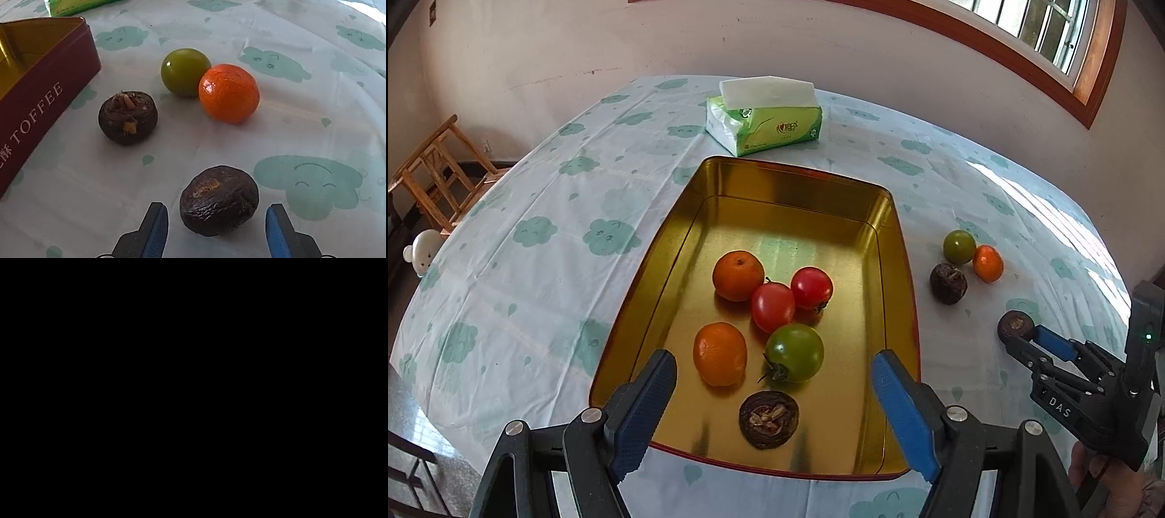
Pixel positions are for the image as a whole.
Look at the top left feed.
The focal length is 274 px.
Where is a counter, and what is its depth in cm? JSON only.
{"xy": [370, 113], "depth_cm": 19.3}
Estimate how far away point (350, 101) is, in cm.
20.2
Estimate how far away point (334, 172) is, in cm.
16.1
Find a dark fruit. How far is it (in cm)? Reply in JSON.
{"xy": [219, 200], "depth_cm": 12.0}
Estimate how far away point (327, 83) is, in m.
0.217
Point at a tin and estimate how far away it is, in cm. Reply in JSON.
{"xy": [5, 145], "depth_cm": 14.7}
